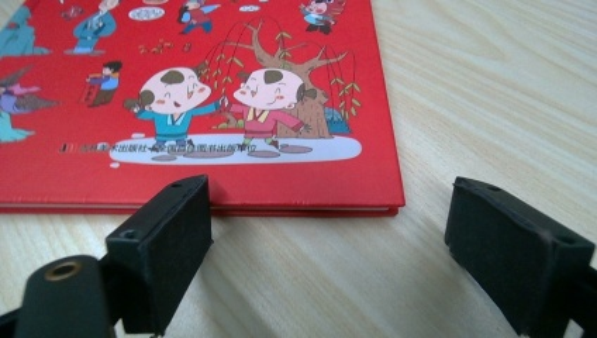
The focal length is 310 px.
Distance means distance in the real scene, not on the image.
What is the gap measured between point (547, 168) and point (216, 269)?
12.4 cm

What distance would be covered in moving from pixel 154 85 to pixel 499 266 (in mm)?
122

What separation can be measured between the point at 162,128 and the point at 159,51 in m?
0.048

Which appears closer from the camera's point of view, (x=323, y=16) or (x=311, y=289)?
(x=311, y=289)

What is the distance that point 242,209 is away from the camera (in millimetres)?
91

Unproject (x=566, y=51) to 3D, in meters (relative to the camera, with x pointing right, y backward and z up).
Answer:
(0.128, -0.144, 0.056)

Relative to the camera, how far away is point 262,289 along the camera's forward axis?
0.307 ft

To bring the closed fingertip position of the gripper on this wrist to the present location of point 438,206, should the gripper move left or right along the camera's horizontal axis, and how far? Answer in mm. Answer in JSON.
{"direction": "right", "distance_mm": 40}

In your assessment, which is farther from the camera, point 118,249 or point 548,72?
point 548,72

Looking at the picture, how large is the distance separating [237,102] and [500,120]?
106 mm

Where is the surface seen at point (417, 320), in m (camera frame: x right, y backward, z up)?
(0.035, -0.088, -0.044)

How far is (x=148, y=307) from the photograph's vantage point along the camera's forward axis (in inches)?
2.38

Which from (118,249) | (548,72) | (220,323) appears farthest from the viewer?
(548,72)

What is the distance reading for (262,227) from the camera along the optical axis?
99 mm

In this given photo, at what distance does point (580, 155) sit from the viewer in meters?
0.116

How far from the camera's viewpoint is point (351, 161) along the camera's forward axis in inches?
3.69

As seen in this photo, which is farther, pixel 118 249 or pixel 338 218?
pixel 338 218

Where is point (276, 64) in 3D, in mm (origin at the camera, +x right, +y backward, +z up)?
(-8, -122, 42)

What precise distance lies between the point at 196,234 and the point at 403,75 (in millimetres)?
112

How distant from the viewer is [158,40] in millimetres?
134

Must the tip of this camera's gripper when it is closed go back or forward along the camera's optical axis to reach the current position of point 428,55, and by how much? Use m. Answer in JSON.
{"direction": "forward", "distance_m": 0.032}

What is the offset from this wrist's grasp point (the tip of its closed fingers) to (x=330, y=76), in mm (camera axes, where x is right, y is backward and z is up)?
(3, -4, 41)

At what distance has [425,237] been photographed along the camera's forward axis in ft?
0.329

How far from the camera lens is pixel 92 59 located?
126 millimetres

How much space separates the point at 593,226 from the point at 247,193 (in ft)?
0.377

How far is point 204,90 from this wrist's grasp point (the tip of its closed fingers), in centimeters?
5.6

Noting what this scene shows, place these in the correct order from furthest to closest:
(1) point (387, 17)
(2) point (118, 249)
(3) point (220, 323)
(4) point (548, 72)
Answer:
(1) point (387, 17) → (4) point (548, 72) → (3) point (220, 323) → (2) point (118, 249)
